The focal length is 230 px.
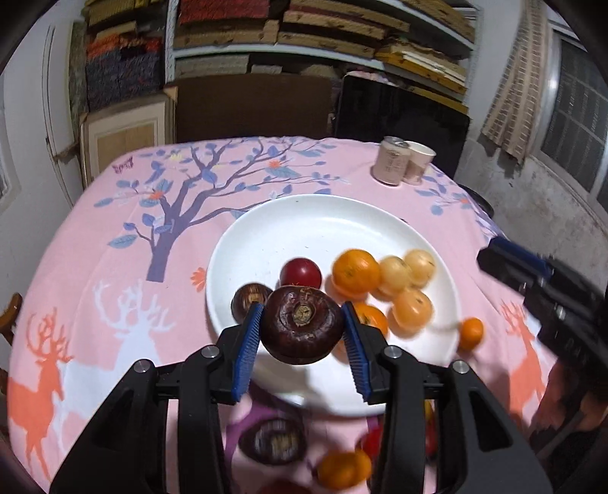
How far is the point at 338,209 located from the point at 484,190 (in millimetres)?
1610

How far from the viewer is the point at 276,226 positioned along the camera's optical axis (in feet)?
0.909

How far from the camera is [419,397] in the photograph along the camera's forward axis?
5.3 cm

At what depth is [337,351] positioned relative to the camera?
18.8 centimetres

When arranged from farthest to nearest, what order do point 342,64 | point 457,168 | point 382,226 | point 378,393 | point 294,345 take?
point 457,168, point 342,64, point 382,226, point 294,345, point 378,393

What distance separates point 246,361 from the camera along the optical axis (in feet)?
0.270

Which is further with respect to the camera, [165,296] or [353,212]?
[353,212]

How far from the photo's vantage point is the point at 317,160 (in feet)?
1.521

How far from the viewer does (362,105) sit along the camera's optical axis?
1040 mm

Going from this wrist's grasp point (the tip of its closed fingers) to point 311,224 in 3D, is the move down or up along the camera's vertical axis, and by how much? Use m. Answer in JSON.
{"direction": "up", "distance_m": 0.068}

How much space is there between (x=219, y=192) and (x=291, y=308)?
0.291m

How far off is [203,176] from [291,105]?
941 millimetres

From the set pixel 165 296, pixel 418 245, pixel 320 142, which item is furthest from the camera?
pixel 320 142

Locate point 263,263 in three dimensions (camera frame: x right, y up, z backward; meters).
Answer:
(-0.039, -0.014, -0.245)

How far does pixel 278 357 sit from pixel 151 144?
1288mm

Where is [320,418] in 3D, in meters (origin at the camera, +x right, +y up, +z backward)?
(0.015, -0.133, -0.149)

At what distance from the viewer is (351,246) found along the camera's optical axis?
0.284 metres

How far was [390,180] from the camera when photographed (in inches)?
17.08

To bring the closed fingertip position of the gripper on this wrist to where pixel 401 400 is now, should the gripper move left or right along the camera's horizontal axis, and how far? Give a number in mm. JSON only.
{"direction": "right", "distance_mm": 30}

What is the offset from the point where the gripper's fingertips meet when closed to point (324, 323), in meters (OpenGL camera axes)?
(0.011, 0.001, 0.027)

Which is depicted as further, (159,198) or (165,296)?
(159,198)

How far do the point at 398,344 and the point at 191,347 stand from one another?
0.625 ft

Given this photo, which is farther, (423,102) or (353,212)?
(423,102)

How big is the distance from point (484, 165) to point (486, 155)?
75mm

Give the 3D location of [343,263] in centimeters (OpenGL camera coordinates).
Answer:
(4.0, -1.2, -21.3)

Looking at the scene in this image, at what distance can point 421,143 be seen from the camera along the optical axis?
123.6cm

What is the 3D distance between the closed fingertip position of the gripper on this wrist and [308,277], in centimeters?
7.0
